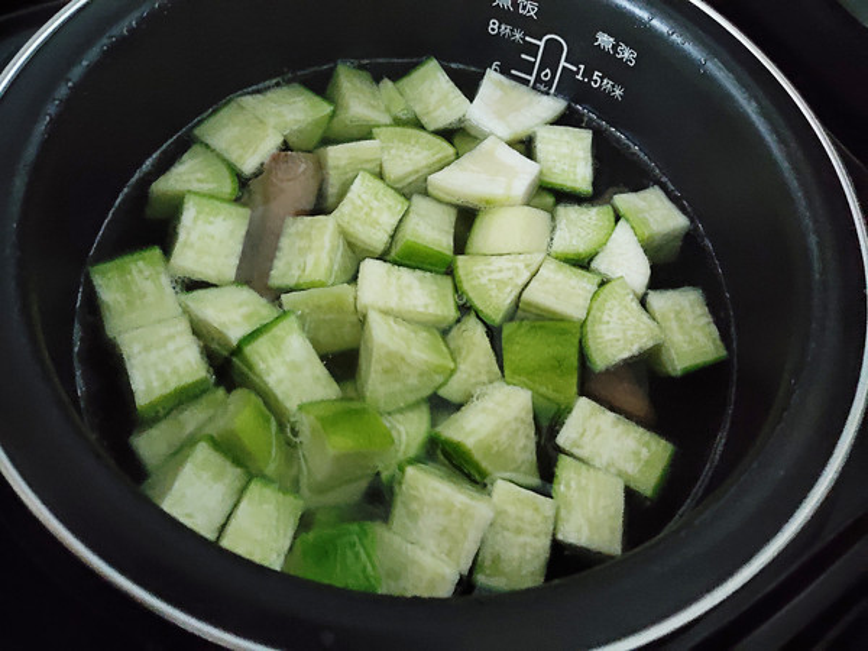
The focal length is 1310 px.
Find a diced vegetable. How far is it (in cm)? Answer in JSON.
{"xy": [617, 446], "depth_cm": 34.9}
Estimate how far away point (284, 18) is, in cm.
38.5
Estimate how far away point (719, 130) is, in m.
0.364
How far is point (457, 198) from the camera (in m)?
0.384
